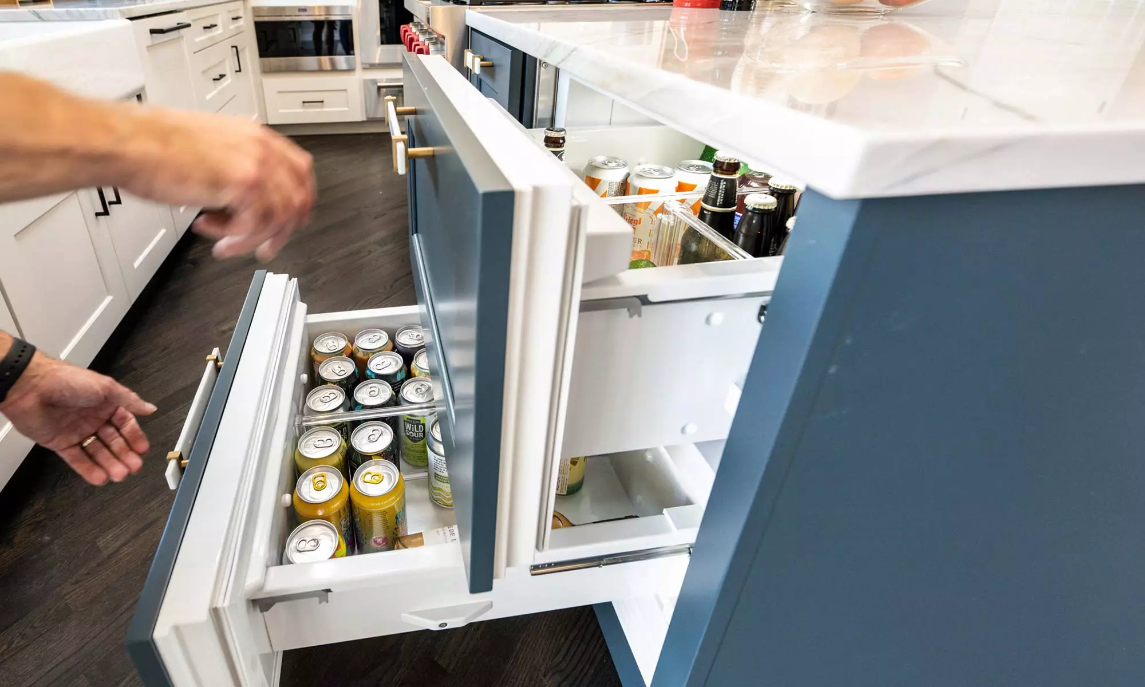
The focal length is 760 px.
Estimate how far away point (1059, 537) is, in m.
0.629
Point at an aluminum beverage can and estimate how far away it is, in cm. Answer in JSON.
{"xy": [646, 207], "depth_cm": 92.3}
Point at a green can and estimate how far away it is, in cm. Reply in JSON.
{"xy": [415, 420], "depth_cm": 102.1}
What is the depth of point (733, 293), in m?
0.613
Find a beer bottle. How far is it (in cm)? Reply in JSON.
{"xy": [720, 194], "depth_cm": 84.0}
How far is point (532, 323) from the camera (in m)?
0.544
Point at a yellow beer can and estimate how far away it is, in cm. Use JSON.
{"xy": [378, 505], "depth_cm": 85.7}
